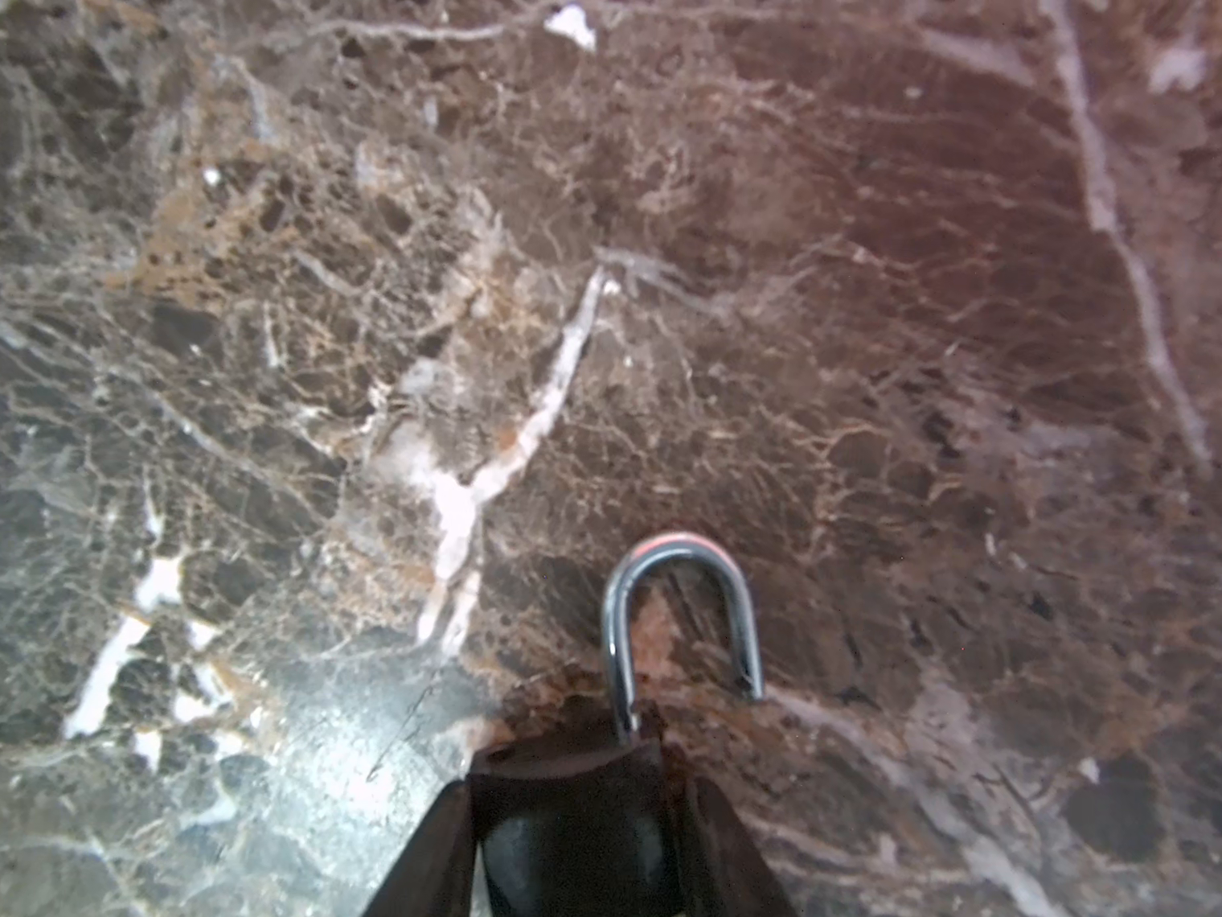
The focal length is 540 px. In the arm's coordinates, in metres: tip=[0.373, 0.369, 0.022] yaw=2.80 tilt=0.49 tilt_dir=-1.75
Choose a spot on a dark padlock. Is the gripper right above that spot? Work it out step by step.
Dark padlock: pixel (573, 843)
Where the gripper would land: (568, 810)
Gap right in the image ≈ 0.002 m
Gap up in the image ≈ -0.002 m
Image right, in the arm's axes = (cos(yaw), sin(yaw)) = (cos(2.80), sin(2.80)) = (-0.942, 0.335)
Image up, in the arm's axes = (-sin(yaw), cos(yaw)) = (-0.335, -0.942)
Move = gap right · image right + gap up · image up = 0.002 · (-0.942, 0.335) + (-0.002) · (-0.335, -0.942) = (-0.001, 0.003) m
New position = tip + move = (0.373, 0.369) + (-0.001, 0.003) = (0.372, 0.372) m
Length of the move = √((-0.001)² + 0.003²) = 0.003 m
Lined up (within 0.02 m)? 0.003 < 0.02, so yes
